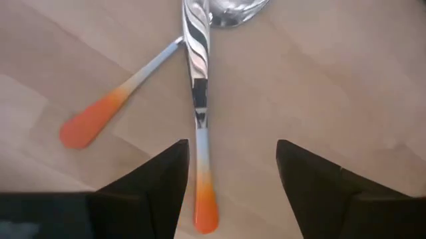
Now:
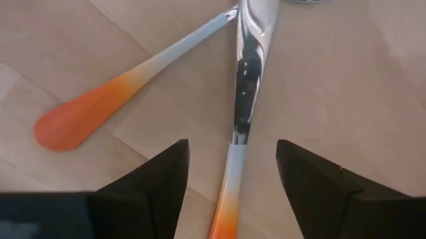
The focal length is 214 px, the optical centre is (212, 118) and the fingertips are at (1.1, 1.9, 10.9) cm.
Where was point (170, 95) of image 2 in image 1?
[148, 101]
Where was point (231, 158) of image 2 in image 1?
[198, 139]
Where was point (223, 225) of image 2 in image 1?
[203, 197]
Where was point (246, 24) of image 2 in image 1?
[190, 54]
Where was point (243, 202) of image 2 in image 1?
[215, 176]
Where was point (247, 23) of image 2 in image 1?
[190, 54]
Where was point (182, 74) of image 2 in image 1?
[154, 85]
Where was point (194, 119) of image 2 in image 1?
[168, 117]
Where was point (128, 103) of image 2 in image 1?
[120, 110]
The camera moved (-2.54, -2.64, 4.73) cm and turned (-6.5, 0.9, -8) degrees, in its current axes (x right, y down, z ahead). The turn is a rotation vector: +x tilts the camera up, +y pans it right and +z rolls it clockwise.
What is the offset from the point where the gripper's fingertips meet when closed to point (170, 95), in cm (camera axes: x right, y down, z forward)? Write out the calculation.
Same point in image 1: (148, 101)
Lens distortion: small
Without the rotation = (148, 101) rotated by (6.5, -0.9, 8) degrees = (148, 67)
Shift in y = 67 − 95 = -28 px
Pixels from centre = 67 − 118 = -51 px
Depth = (focal length × move down − pixels from centre × move ahead) / shift = (214 × (-2.64) − (-51) × 4.73) / (-28) = (-564.96 − (-241.23)) / (-28) = -323.73 / (-28) = 11.6 cm
Right of the camera = (x − centre x) × depth / focal length = (170 − 212) × 11.6 / 214 = -2.3 cm
Down from the camera = (y − centre y) × depth / focal length = (95 − 118) × 11.6 / 214 = -1.2 cm
Offset = (right, down, depth) − fingertips = (-2.3, -1.2, 11.6) − (1.1, 1.9, 10.9) = (-3.4, -3.1, 0.7) cm
Is that point where the fingertips would close? no
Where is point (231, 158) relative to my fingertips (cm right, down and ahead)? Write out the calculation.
Same point in image 1: (198, 139)
Lens distortion: small
Without the rotation = (198, 139) rotated by (6.5, -0.9, 8) degrees = (194, 112)
Shift in y = 112 − 158 = -46 px
Pixels from centre = 112 − 118 = -6 px
Depth = (focal length × move down − pixels from centre × move ahead) / shift = (214 × (-2.64) − (-6) × 4.73) / (-46) = (-564.96 − (-28.38)) / (-46) = -536.58 / (-46) = 11.7 cm
Right of the camera = (x − centre x) × depth / focal length = (231 − 212) × 11.7 / 214 = 1.0 cm
Down from the camera = (y − centre y) × depth / focal length = (158 − 118) × 11.7 / 214 = 2.2 cm
Offset = (right, down, depth) − fingertips = (1.0, 2.2, 11.7) − (1.1, 1.9, 10.9) = (-0.1, 0.3, 0.8) cm
Is that point where the fingertips would close? maybe
